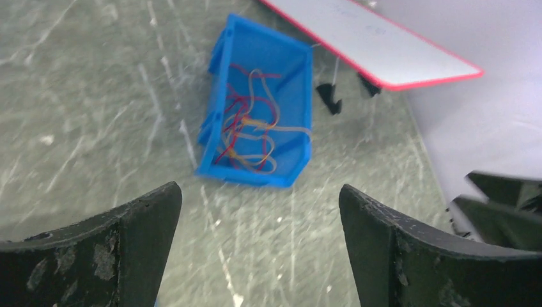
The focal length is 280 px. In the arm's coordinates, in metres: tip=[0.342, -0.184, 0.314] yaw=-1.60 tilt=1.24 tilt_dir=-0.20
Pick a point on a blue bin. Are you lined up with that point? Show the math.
Blue bin: pixel (253, 47)
Going straight down, the gripper lands at: (173, 221)
Offset right in the image ~ 0.086 m
Offset up in the image ~ 0.288 m
Image right, in the arm's axes = (cos(yaw), sin(yaw)) = (cos(-1.60), sin(-1.60)) = (-0.029, -1.000)
Image up, in the arm's axes = (-sin(yaw), cos(yaw)) = (1.000, -0.029)
Move = offset right * image right + offset up * image up = 0.086 * (-0.029, -1.000) + 0.288 * (1.000, -0.029) = (0.286, -0.094) m
New position = tip + move = (0.342, -0.184) + (0.286, -0.094) = (0.628, -0.278) m
Length of the move = sqrt(0.286**2 + (-0.094)**2) = 0.301 m
Lined up (within 0.02 m)? 0.301 >= 0.02, so no
